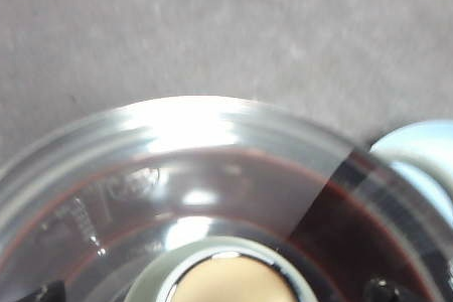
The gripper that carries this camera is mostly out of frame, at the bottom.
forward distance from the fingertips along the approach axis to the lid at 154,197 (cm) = 12.2
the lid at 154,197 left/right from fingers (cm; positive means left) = 3.4
